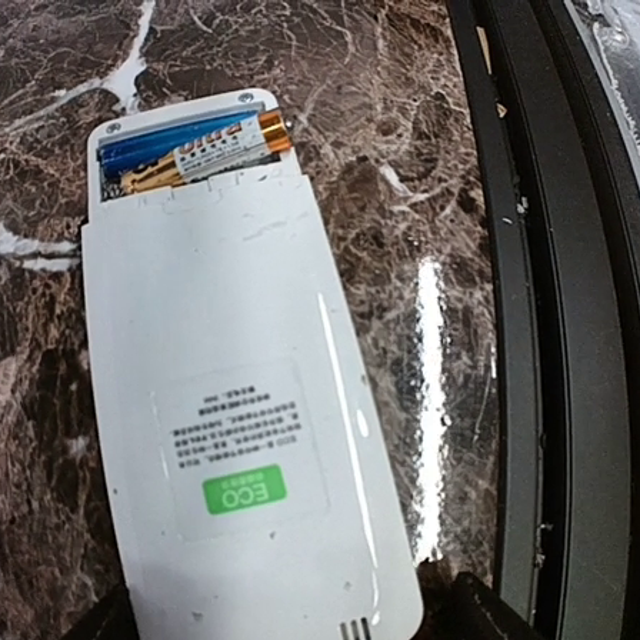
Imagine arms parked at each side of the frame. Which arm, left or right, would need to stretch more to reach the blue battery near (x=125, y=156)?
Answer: Right
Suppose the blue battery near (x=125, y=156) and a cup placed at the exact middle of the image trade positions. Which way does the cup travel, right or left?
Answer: Left
